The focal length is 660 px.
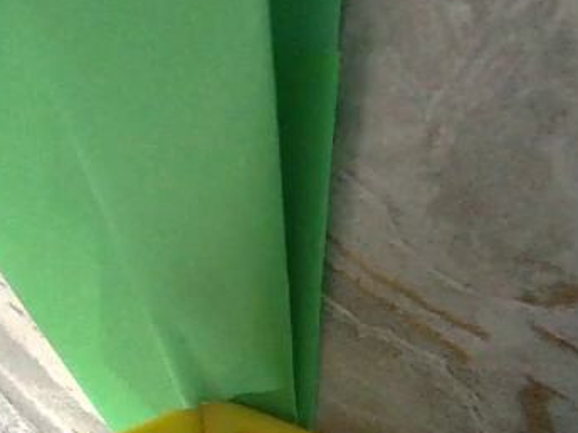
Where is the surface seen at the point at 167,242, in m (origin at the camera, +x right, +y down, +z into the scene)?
(-0.015, 0.003, 0.082)

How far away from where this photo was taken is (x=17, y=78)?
87mm

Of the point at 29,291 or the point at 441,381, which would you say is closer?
the point at 441,381

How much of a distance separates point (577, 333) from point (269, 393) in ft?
0.118

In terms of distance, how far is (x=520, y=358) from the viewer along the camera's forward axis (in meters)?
0.072

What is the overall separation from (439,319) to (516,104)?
2.5cm

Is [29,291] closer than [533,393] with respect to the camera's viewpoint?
No

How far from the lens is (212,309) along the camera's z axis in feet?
0.270

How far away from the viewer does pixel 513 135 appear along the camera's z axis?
2.57 inches

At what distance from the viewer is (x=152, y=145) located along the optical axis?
0.077 meters

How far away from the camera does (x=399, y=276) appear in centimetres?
7.5

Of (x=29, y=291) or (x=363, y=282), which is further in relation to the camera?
(x=29, y=291)

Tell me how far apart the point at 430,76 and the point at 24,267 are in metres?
0.069

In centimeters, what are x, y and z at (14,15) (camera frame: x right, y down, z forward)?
(-3.6, -2.7, 8.2)

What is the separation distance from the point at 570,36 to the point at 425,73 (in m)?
0.013

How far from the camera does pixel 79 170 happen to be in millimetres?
87

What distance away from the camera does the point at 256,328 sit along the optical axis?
0.264ft

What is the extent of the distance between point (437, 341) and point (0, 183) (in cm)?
6.7

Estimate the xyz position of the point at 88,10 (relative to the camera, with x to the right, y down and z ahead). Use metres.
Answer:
(-0.023, -0.024, 0.073)

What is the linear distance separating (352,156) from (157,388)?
0.046 meters

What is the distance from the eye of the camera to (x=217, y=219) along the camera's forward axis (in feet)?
0.253
